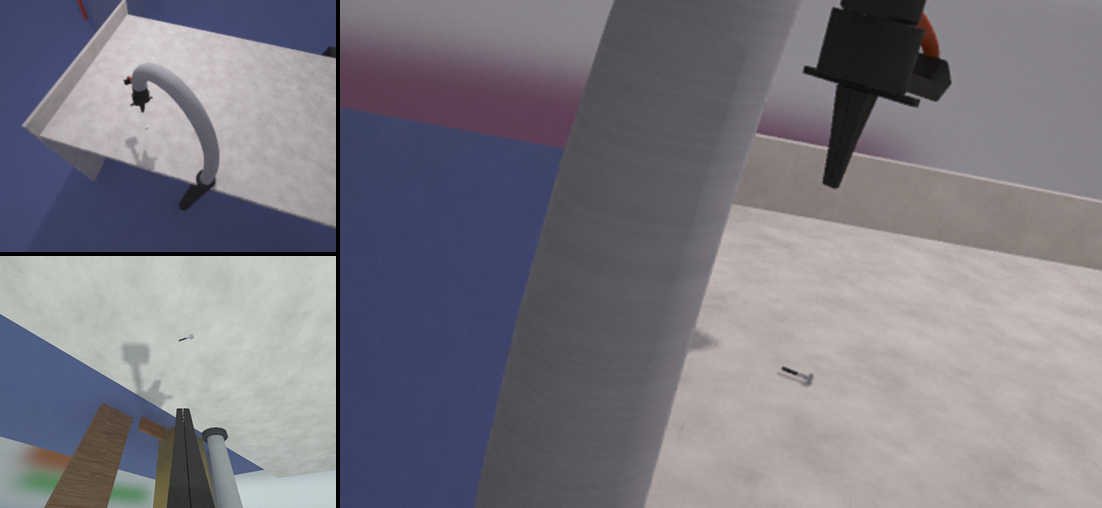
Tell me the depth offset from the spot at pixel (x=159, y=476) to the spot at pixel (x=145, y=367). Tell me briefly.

Roughly -156.7 cm.

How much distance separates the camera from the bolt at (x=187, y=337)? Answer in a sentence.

It's roughly 24.7 cm from the lens.

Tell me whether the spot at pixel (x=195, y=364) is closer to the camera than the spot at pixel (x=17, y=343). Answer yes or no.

Yes.

